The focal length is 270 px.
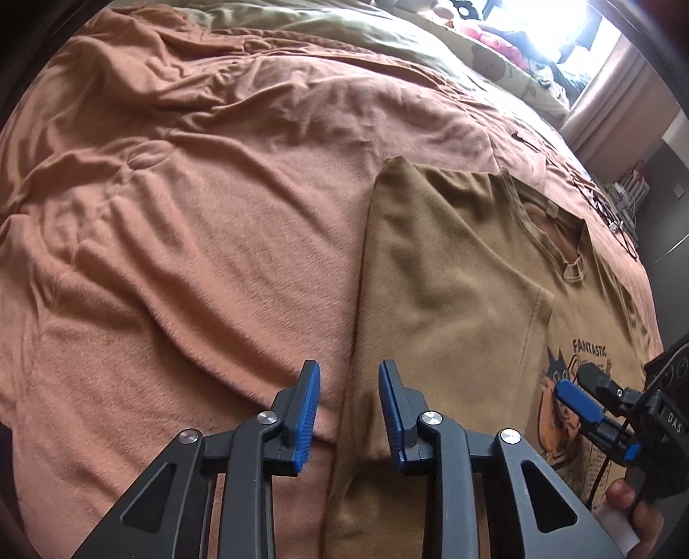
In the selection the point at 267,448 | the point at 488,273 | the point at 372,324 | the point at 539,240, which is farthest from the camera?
the point at 539,240

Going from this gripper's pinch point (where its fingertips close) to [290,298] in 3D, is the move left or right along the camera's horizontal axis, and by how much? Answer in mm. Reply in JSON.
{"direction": "left", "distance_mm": 32}

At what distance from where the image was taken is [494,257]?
21.0 centimetres

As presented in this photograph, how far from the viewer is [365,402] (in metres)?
0.125

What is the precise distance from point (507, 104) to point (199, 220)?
0.999 metres

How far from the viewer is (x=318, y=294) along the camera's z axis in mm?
159

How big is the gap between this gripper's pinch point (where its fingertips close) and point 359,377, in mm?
9

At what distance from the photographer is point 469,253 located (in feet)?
0.656

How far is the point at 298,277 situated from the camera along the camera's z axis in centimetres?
16.1

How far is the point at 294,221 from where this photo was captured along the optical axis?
18.0 centimetres

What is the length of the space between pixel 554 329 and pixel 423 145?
24.5cm

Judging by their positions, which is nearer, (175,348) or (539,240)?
(175,348)

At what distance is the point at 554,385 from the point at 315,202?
0.251 meters

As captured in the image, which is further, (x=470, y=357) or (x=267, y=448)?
(x=470, y=357)

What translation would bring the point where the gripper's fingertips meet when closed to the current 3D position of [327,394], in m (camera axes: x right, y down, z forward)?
(-0.010, 0.016, 0.001)

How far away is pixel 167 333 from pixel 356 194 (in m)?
0.175

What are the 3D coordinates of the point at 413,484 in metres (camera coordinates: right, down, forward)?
(0.036, 0.099, 0.112)

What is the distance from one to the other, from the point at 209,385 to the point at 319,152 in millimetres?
217

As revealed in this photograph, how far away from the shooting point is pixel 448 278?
179 millimetres

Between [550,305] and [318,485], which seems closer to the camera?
[318,485]

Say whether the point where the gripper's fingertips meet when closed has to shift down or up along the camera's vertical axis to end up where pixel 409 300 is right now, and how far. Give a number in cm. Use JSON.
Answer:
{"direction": "up", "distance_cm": 3.3}

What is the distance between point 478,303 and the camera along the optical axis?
17.9 centimetres

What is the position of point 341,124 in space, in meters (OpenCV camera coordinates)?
(-0.005, -0.183, 0.234)

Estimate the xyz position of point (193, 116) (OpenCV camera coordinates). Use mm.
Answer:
(-163, -196, 199)

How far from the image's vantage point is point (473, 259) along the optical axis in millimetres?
199

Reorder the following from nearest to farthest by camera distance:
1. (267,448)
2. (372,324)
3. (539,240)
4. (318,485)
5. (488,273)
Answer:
1. (267,448)
2. (318,485)
3. (372,324)
4. (488,273)
5. (539,240)

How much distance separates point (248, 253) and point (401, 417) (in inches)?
5.20
